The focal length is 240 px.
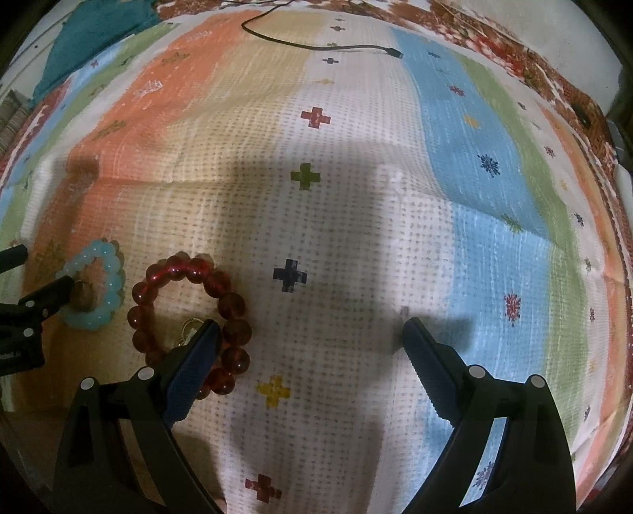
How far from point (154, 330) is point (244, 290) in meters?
0.055

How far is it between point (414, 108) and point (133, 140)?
9.16 inches

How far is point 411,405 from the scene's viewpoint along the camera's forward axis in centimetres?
9.8

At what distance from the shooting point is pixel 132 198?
0.123m

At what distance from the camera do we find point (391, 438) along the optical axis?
3.62 inches

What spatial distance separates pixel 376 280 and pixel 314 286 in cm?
3.0

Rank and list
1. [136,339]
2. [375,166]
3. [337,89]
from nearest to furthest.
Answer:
[136,339] < [375,166] < [337,89]

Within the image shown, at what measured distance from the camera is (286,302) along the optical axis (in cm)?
11.2

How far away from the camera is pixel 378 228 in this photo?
120 mm

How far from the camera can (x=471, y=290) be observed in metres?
0.114

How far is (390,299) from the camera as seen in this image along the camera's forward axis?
0.368ft

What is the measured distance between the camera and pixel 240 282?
0.113 m

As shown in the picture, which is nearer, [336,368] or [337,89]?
[336,368]

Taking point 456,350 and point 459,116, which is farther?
point 459,116

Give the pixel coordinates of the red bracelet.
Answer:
(230, 308)

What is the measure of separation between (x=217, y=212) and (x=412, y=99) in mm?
187

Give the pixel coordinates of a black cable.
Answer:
[317,48]

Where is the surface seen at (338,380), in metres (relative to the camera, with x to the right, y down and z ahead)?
(0.010, 0.056, 0.101)

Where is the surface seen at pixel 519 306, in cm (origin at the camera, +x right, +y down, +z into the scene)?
(13.4, 3.1, 11.6)
